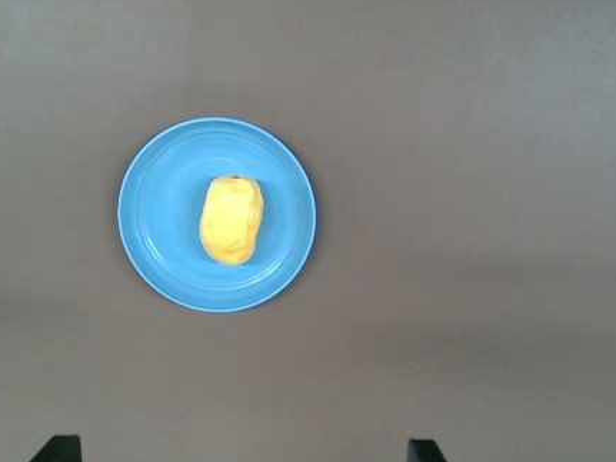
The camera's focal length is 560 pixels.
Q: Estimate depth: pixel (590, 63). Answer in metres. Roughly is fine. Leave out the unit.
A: 0.56
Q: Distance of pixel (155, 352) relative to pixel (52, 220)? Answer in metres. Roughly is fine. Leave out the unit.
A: 0.18
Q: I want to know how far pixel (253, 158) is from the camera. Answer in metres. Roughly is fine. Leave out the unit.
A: 0.56
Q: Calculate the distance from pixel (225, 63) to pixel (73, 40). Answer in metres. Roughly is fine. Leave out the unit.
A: 0.15
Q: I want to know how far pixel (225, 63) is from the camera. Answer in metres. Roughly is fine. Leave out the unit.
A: 0.55
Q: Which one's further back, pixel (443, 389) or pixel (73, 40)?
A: pixel (443, 389)
